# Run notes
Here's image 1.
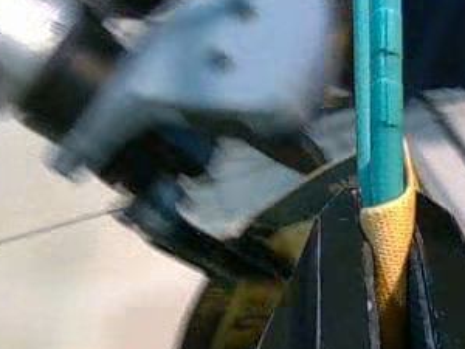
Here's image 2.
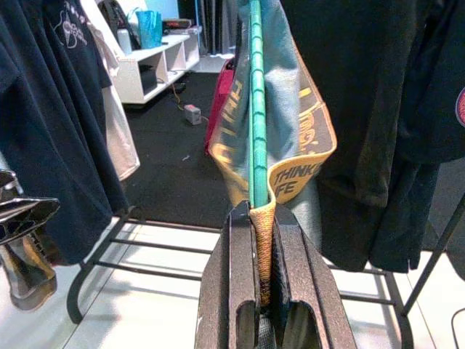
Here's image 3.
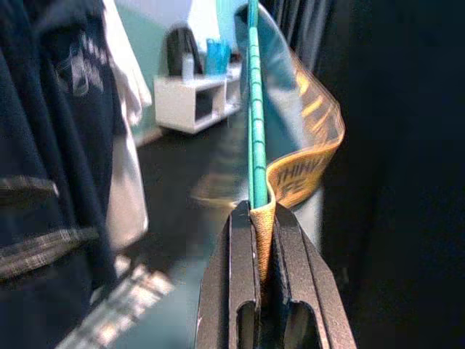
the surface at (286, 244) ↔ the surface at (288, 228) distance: 6mm
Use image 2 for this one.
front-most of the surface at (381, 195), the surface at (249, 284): The surface at (249, 284)
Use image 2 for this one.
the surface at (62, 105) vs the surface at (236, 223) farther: The surface at (62, 105)
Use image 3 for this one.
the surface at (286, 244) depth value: 77mm
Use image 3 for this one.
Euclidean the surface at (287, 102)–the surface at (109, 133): 497mm
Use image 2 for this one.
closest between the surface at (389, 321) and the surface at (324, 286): The surface at (324, 286)
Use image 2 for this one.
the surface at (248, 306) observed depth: 65mm
